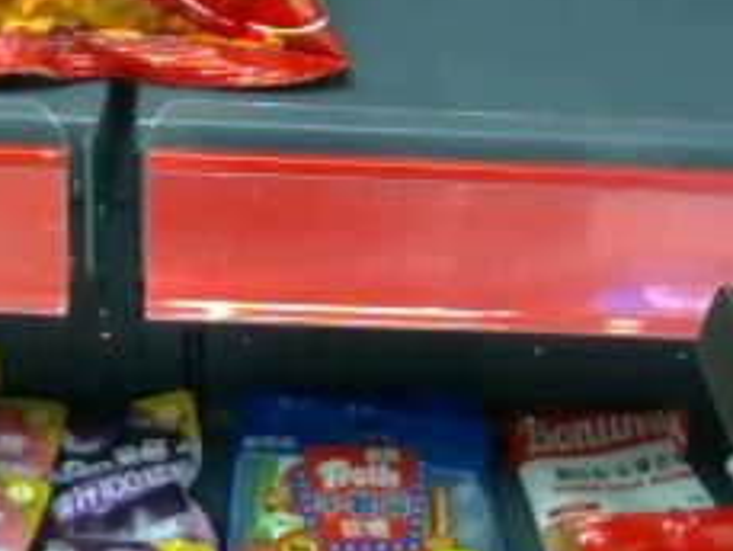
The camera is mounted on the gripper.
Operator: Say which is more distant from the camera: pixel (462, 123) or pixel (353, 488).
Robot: pixel (353, 488)
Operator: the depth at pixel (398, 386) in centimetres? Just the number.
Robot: 66.9
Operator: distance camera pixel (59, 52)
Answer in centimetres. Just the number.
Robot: 24.1
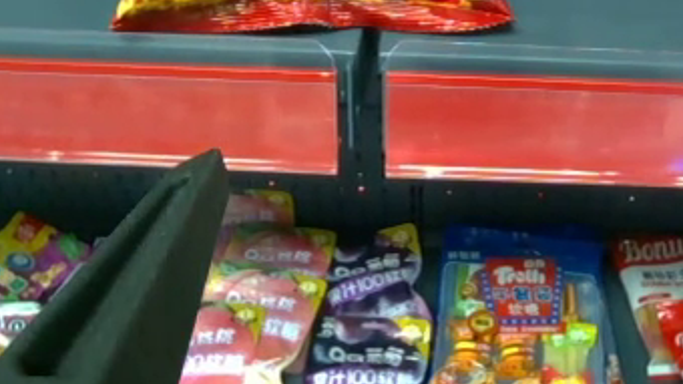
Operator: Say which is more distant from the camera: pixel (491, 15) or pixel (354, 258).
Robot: pixel (354, 258)
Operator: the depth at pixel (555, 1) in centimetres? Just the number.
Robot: 27.0
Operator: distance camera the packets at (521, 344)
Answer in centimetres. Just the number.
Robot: 54.9
